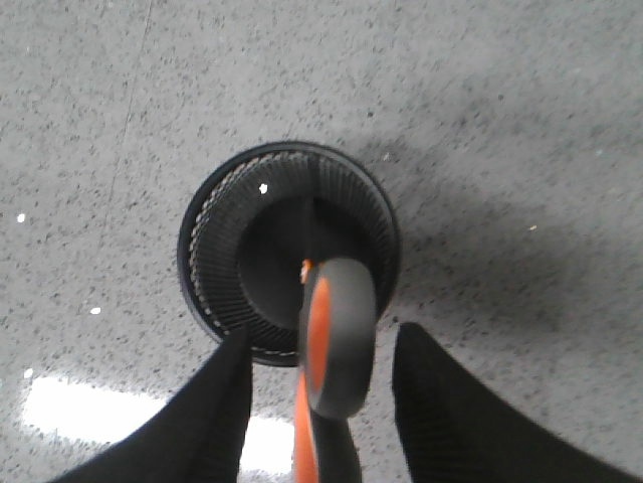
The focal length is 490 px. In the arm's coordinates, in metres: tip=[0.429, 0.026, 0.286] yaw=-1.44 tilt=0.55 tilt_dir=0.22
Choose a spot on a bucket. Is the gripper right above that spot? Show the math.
Bucket: at (216, 272)
Spot straight below the gripper: (328, 365)
Offset right in the picture ≈ -0.058 m
Offset up in the picture ≈ 0.036 m
Picture right, in the arm's axes = (cos(yaw), sin(yaw)) = (cos(-1.44), sin(-1.44)) = (0.130, -0.991)
Picture up, in the arm's axes = (-sin(yaw), cos(yaw)) = (0.991, 0.130)
Move = offset right · picture right + offset up · picture up = -0.058 · (0.130, -0.991) + 0.036 · (0.991, 0.130) = (0.028, 0.062) m
New position = tip + move = (0.429, 0.026) + (0.028, 0.062) = (0.457, 0.088) m
Distance to move = √(0.028² + 0.062²) = 0.068 m
Lined up (within 0.02 m)? 0.068 ≥ 0.02, so no
